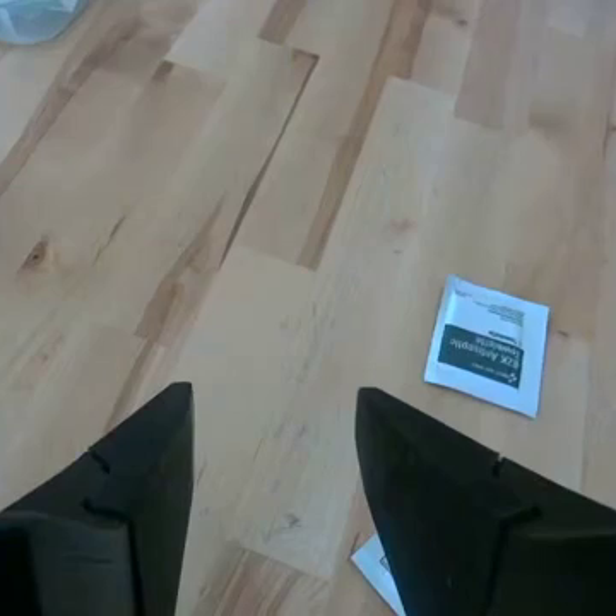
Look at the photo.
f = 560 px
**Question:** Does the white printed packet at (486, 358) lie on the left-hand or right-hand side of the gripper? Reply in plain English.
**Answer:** In this image, the white printed packet at (486, 358) sits on the gripper's right.

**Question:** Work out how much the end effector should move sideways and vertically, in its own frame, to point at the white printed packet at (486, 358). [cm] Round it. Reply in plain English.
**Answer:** The sideways and vertical offset from the gripper's axis to the white printed packet at (486, 358) is 10 cm right and 5 cm down.

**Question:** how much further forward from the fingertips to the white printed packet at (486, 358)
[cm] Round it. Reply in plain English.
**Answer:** To be level with the white printed packet at (486, 358), the gripper must still advance 13 cm.

